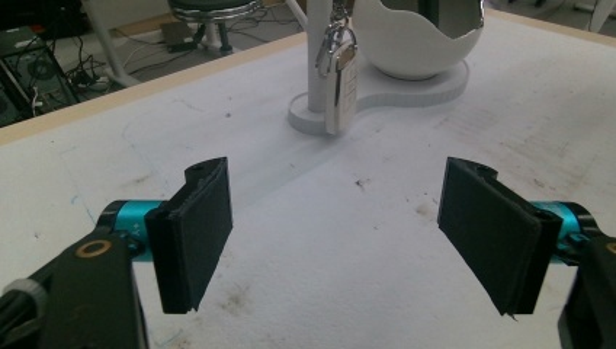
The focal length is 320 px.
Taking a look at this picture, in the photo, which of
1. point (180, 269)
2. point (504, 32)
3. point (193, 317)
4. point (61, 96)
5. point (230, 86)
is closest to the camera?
point (180, 269)

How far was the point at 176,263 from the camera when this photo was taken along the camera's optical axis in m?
0.073

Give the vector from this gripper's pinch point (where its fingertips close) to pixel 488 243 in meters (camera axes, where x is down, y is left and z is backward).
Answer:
(0.011, -0.039, 0.030)

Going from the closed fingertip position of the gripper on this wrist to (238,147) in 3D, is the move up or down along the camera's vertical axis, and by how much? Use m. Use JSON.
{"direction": "up", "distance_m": 0.032}

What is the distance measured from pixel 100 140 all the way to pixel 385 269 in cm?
27.4

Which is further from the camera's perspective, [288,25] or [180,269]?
[288,25]

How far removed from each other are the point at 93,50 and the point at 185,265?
2309 mm

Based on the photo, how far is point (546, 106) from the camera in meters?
0.338

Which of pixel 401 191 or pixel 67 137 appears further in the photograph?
pixel 67 137

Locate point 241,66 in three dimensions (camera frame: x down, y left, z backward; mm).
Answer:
(-139, 85, -404)

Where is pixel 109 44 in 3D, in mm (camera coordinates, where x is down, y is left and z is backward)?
(-610, 930, -1465)

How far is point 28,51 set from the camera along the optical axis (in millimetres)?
1183

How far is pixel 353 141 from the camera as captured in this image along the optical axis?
0.951ft

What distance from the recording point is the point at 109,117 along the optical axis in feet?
1.045

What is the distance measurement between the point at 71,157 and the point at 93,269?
0.272m

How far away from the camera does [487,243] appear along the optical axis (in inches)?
3.34

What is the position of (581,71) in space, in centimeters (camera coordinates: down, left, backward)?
(-13.2, -35.1, -40.1)

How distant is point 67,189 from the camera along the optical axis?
246 millimetres

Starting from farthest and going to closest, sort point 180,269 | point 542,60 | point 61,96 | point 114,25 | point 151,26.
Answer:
point 151,26, point 114,25, point 61,96, point 542,60, point 180,269

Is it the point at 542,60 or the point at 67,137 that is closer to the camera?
the point at 67,137

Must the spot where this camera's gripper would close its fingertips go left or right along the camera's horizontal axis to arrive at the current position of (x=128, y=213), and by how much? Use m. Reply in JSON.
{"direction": "left", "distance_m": 0.055}

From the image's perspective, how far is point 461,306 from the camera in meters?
0.180

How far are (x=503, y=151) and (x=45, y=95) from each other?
1.621 meters

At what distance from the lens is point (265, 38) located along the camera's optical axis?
80.22 inches

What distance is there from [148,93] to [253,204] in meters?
0.215

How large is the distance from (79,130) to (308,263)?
26.4 cm

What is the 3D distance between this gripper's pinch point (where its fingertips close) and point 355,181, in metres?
0.143
